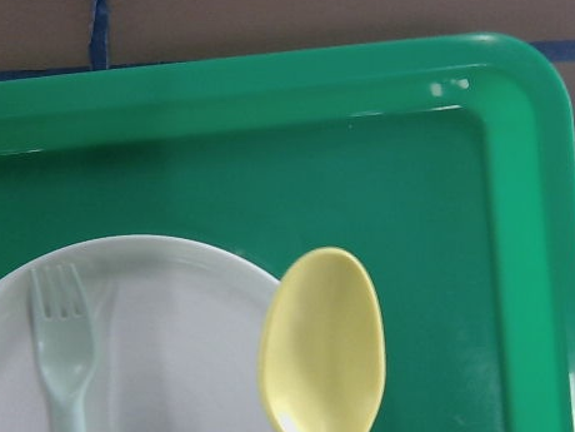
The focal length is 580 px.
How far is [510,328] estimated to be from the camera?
0.869ft

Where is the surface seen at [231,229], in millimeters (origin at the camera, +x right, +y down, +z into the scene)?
(-25, 6, 260)

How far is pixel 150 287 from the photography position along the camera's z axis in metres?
0.251

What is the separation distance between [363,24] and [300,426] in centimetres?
18.4

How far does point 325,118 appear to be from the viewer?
260 millimetres

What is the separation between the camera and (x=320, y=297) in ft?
0.521

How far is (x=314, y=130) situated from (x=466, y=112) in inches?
2.76

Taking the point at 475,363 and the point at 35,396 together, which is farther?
the point at 475,363

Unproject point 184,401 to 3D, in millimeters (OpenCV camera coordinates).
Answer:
(-45, 80, 252)

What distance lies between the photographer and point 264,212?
26.1 centimetres

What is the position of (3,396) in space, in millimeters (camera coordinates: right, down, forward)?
(-121, 77, 247)

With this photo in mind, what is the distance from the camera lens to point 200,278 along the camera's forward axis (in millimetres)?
249

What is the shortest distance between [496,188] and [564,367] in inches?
3.20

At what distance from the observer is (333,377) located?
15.3 cm

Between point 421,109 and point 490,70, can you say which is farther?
point 421,109

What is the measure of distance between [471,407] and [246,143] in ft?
0.522

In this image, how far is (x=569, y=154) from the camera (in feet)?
0.775

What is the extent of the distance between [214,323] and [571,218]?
0.156m

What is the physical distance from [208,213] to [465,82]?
4.89 inches

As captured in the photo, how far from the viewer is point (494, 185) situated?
0.866 feet
